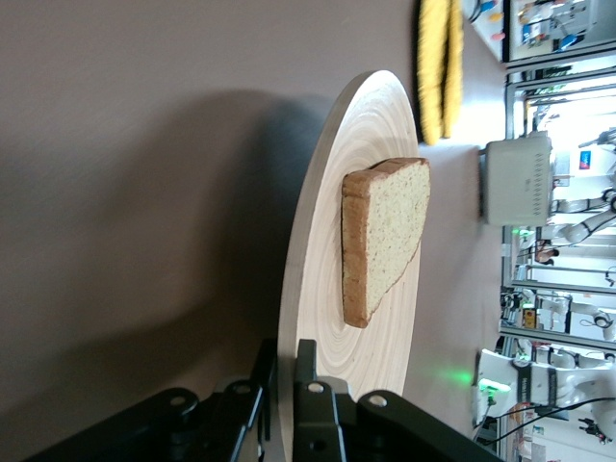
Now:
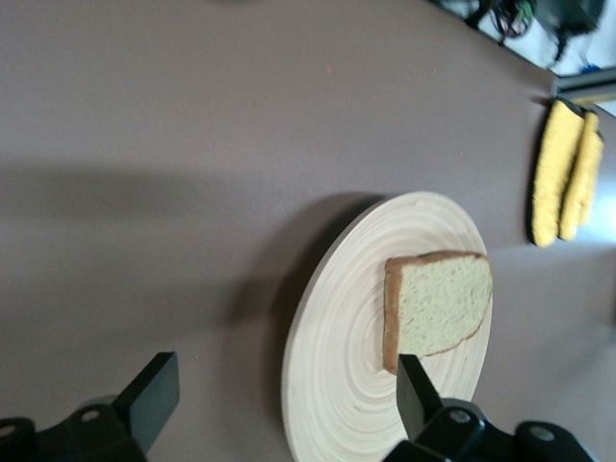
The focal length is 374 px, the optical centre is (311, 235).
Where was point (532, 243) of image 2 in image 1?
[423, 143]
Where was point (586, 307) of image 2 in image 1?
[462, 206]
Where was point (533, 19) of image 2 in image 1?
out of view
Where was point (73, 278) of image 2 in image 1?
out of view
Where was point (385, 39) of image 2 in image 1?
out of view
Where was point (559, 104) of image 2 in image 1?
out of view
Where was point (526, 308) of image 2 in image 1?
[425, 215]
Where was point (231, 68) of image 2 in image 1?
out of view
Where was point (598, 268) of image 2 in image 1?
[466, 167]
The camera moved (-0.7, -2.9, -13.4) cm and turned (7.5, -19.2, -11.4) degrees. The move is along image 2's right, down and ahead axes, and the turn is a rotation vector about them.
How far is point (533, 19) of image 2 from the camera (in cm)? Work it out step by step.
Same point in image 1: out of view, so can't triangulate
Estimated depth ≈ 51.0 cm
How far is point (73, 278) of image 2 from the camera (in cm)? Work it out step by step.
Same point in image 1: out of view, so can't triangulate
Estimated depth ≈ 21.8 cm
